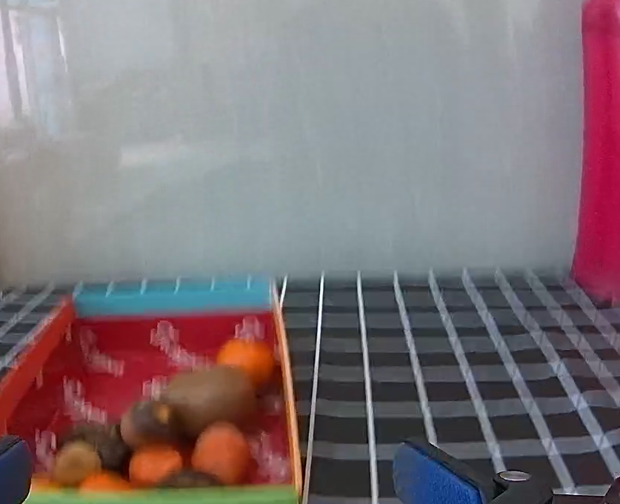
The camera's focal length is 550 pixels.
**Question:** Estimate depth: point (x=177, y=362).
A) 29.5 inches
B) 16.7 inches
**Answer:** B

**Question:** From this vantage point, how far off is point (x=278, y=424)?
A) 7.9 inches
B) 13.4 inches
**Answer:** B

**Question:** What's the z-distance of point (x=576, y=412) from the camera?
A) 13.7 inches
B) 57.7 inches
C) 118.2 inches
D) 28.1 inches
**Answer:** A

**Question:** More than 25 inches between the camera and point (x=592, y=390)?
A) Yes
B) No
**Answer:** B

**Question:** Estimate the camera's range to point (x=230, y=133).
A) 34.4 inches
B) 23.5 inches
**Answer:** B

